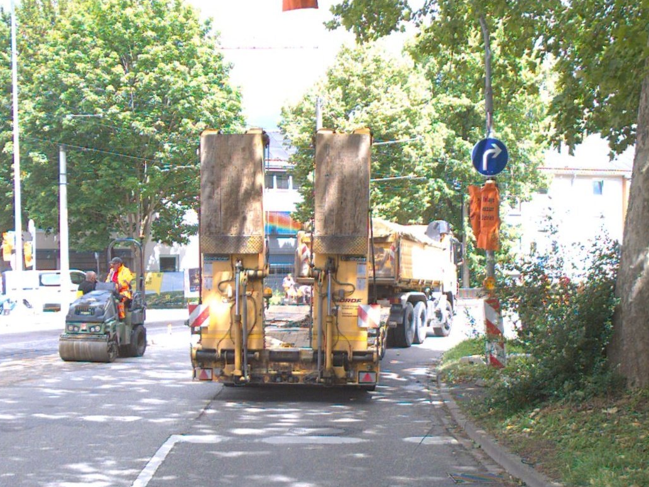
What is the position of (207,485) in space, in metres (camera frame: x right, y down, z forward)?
(-0.92, 1.82, 7.93)

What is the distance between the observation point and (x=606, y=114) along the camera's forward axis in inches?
692

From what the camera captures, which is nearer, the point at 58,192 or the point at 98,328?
the point at 98,328

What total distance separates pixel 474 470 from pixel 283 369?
4.87 metres

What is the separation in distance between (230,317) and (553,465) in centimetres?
603

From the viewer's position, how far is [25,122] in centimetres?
4406

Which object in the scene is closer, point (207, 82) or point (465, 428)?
point (465, 428)

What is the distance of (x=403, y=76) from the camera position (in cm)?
5669

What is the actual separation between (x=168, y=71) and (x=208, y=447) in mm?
34847

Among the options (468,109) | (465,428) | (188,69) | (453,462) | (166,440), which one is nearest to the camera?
(453,462)

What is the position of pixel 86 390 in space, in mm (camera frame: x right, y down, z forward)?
(-3532, 2071, 14865)

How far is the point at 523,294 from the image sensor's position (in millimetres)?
10382

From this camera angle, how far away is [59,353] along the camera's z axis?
21794 mm

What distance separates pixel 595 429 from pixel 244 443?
338 cm

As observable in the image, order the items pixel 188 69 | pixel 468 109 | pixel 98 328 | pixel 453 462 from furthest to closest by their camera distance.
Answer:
pixel 468 109
pixel 188 69
pixel 98 328
pixel 453 462

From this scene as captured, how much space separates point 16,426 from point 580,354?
6.13 m

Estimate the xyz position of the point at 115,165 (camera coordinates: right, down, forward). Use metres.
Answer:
(-9.02, -3.20, 43.73)

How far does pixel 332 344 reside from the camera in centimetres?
1301

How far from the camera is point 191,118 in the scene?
4420 cm

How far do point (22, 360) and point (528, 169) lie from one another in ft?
156

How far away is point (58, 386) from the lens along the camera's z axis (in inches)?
596

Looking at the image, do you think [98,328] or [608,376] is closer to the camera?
[608,376]

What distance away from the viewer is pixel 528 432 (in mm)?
9619
